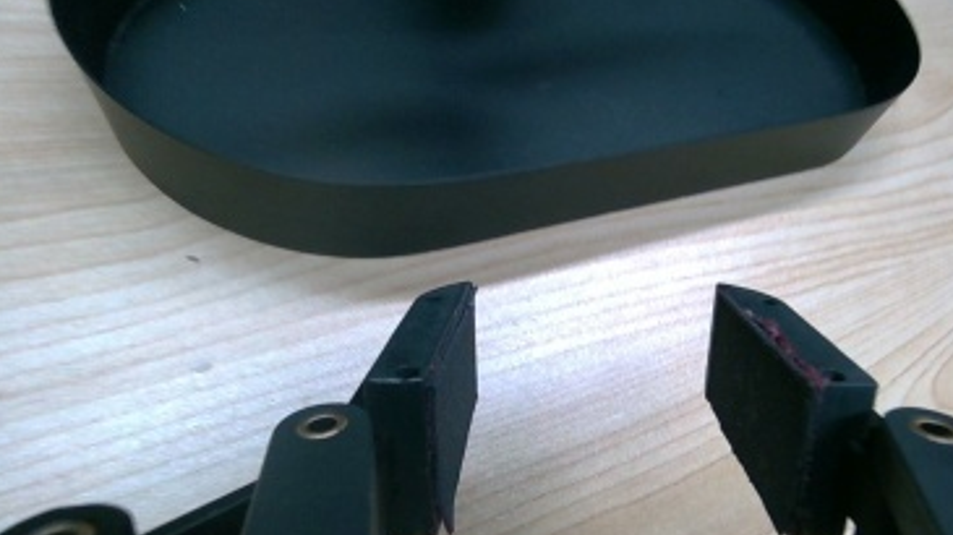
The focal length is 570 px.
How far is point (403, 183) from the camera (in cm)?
13.1
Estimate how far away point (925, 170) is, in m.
0.233
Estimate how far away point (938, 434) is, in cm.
6.5
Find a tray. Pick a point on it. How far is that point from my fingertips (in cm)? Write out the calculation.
Where the fingertips would meet: pixel (589, 335), depth ≈ 11.4 cm
Tray: pixel (369, 121), depth ≈ 17.6 cm
Forward = object depth - fingertip depth = 17.6 - 11.4 = 6.2 cm
Right of the fingertips ≈ -6.3 cm
Down from the fingertips ≈ -6.3 cm
Total distance = sqrt(forward^2 + right^2 + down^2) = sqrt(6.2^2 + (-6.3)^2 + (-6.3)^2) = 10.9 cm
